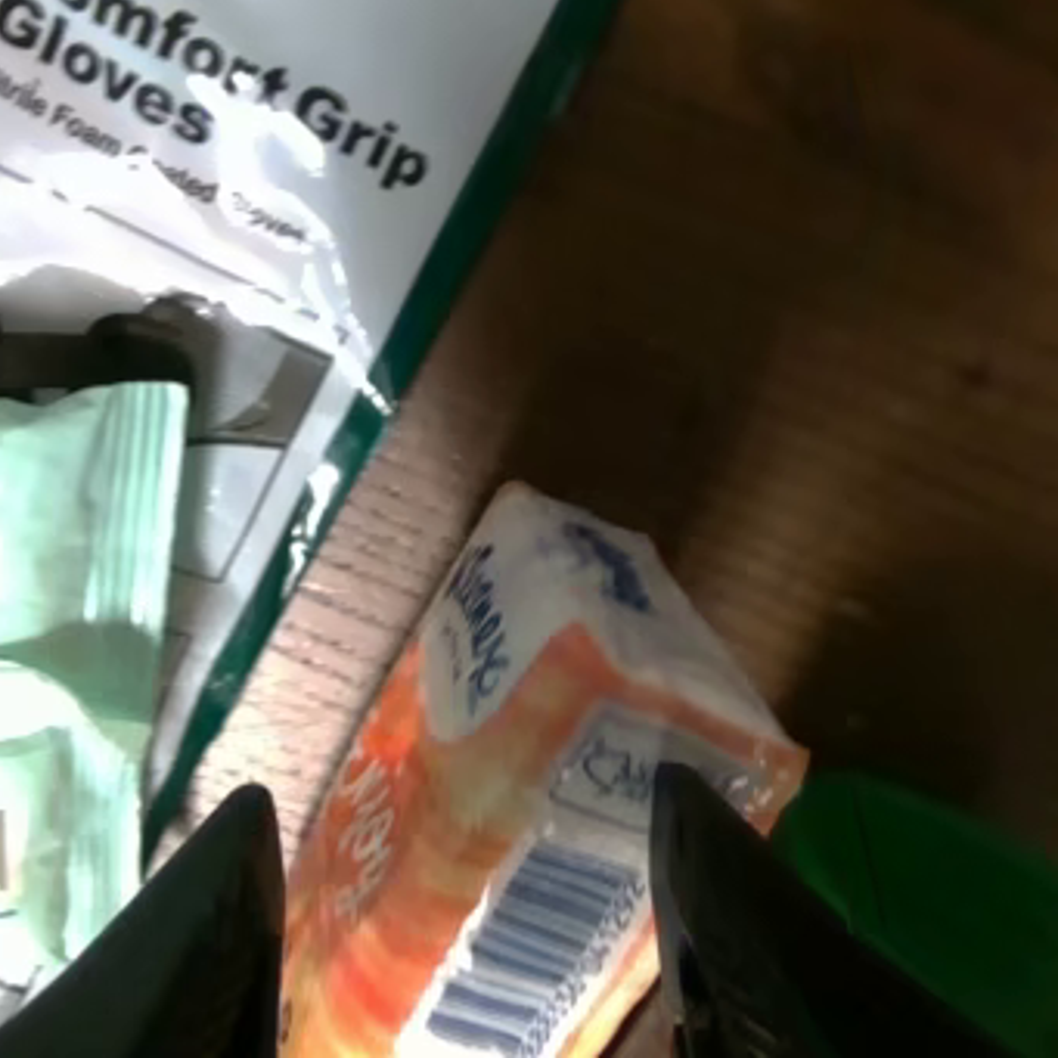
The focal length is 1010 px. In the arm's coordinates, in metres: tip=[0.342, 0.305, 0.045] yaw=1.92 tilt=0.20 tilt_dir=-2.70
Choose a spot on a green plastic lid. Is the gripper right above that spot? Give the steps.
Green plastic lid: pixel (997, 932)
Spot straight below the gripper: (438, 860)
Gap right in the image ≈ 0.066 m
Gap up in the image ≈ -0.022 m
Image right, in the arm's axes = (cos(yaw), sin(yaw)) = (cos(1.92), sin(1.92)) = (-0.342, 0.940)
Image up, in the arm's axes = (-sin(yaw), cos(yaw)) = (-0.940, -0.342)
Move = gap right · image right + gap up · image up = 0.066 · (-0.342, 0.940) + (-0.022) · (-0.940, -0.342) = (-0.002, 0.070) m
New position = tip + move = (0.342, 0.305) + (-0.002, 0.070) = (0.340, 0.375) m
Distance to move = √((-0.002)² + 0.070²) = 0.070 m
Lined up (within 0.02 m)? 0.070 ≥ 0.02, so no
